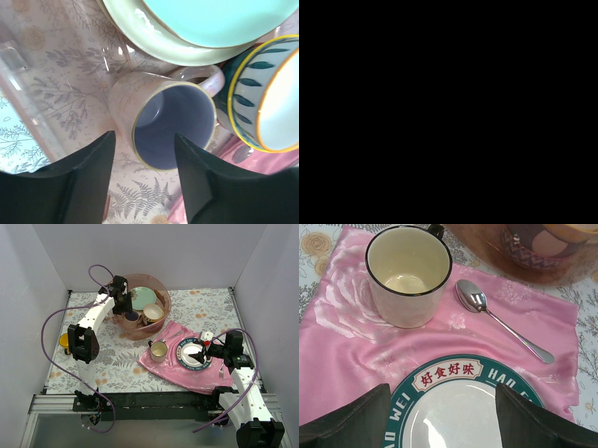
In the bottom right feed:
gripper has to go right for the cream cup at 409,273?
No.

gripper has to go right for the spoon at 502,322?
Yes.

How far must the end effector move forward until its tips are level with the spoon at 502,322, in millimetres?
182 mm.

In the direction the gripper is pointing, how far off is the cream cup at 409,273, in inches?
It's 8.6 in.

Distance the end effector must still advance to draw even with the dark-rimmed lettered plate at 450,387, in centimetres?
Roughly 8.7 cm ahead of the tips.

